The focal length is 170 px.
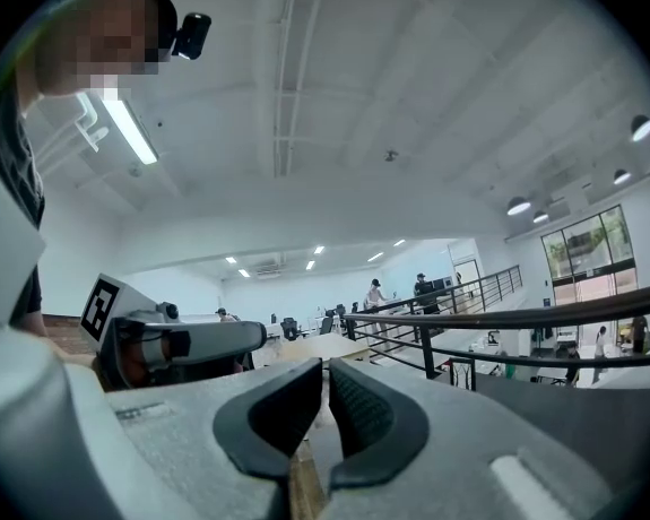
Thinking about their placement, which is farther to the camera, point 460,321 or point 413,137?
point 413,137

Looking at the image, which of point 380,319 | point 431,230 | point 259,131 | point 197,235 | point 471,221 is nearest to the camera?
point 380,319

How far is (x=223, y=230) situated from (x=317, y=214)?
146.8cm

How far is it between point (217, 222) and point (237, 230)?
1.163ft

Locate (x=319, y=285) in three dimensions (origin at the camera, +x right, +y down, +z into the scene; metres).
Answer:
(-0.188, 0.844, 5.591)

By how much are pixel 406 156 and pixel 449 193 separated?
1894 millimetres

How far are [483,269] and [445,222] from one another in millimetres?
2381

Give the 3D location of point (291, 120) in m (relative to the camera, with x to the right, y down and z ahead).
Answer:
(-0.432, -1.797, 1.846)

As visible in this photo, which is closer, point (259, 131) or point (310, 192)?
point (259, 131)

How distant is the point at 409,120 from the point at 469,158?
199.8cm

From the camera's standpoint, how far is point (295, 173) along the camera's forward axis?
2761 millimetres

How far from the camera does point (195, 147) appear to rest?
5.724 feet

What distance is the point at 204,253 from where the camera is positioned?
7.127 ft

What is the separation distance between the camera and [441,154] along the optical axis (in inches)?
112.28

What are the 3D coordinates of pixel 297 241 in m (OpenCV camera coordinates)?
(-0.411, -0.285, 2.563)

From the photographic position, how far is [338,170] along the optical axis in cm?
298.7

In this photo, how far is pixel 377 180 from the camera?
317.1 centimetres

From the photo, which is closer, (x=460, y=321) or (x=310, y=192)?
(x=460, y=321)

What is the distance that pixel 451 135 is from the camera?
7.768 ft

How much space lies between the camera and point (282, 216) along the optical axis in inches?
101.28

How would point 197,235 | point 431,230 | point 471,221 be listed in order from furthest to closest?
1. point 471,221
2. point 431,230
3. point 197,235

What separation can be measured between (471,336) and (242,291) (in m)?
6.208

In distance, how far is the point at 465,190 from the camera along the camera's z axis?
12.953 feet
